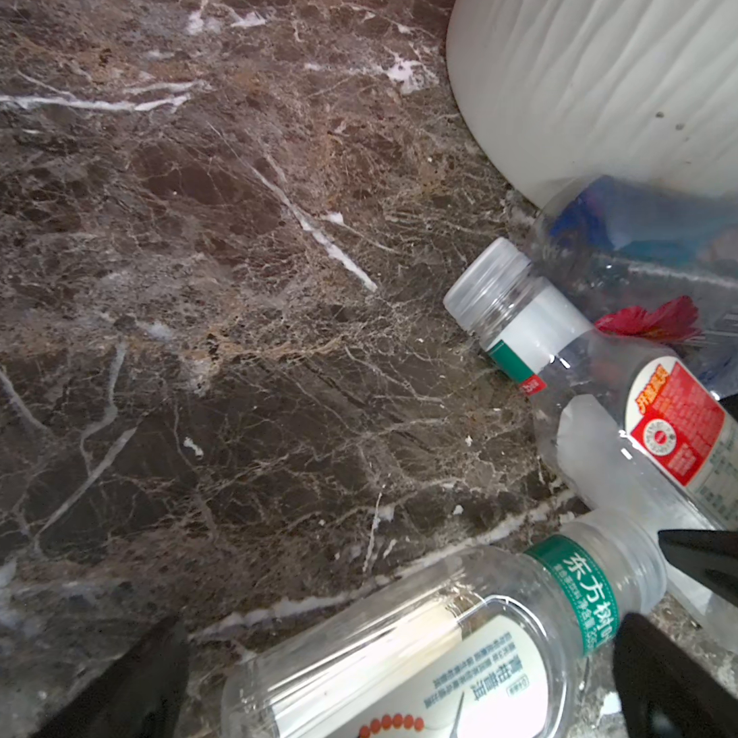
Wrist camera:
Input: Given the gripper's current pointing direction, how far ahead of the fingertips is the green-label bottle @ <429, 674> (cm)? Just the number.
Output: 1.9
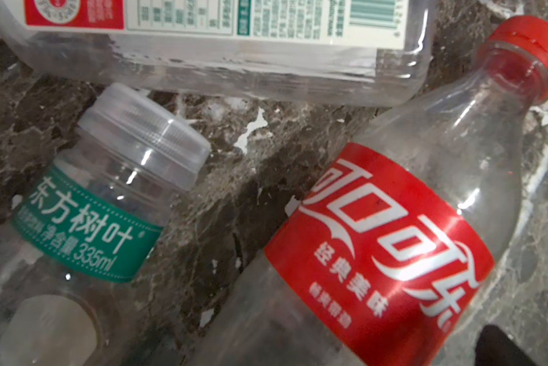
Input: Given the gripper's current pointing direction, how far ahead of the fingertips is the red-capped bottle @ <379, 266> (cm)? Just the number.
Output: 1.6
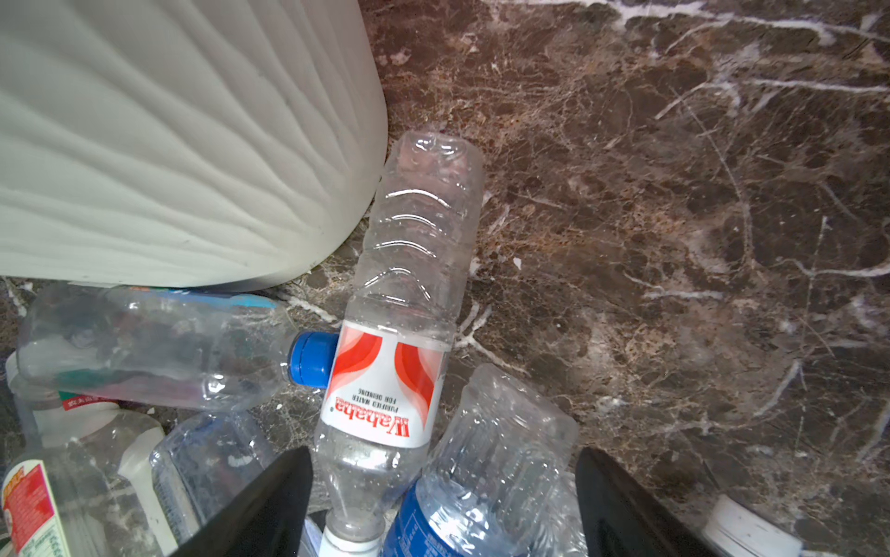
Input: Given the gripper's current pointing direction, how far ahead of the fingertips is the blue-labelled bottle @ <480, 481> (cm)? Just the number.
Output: 3.2
